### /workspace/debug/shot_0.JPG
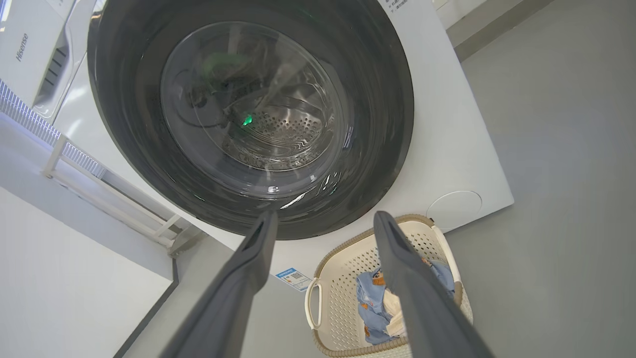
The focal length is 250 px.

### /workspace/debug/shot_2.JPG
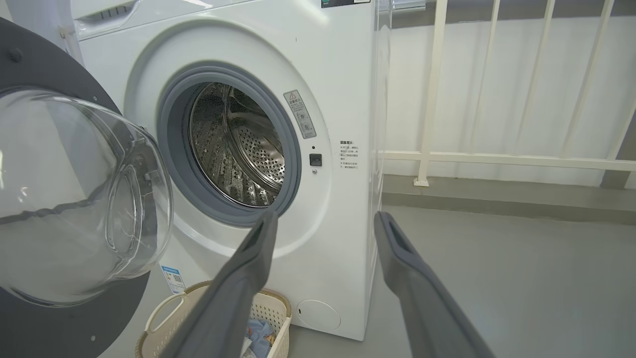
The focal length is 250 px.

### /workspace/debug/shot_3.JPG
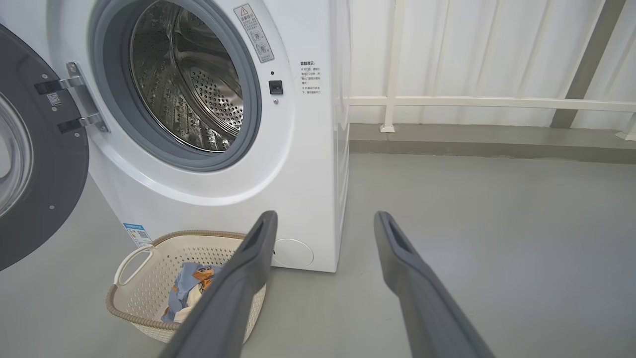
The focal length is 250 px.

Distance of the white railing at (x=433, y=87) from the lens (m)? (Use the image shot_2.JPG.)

Somewhere near 0.981 m.

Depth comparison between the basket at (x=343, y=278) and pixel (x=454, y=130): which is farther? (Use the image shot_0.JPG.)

The basket at (x=343, y=278) is more distant.

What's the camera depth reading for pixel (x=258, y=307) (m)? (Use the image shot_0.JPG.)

Around 0.781 m.

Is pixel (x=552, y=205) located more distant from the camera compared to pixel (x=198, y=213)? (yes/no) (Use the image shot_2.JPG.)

Yes

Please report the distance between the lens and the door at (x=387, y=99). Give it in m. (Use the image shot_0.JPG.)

It's about 0.307 m away.

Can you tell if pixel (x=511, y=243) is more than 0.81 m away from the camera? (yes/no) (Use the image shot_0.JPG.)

No

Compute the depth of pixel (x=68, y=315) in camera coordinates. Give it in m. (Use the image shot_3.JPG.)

That's 0.541 m.

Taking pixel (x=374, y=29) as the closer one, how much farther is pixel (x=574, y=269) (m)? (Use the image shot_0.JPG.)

Depth difference is 0.093 m.

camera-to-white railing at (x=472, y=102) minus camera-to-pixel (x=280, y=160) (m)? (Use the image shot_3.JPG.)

0.611 m more distance.

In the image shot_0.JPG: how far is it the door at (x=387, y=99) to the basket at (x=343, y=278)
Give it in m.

Estimated: 0.413 m.

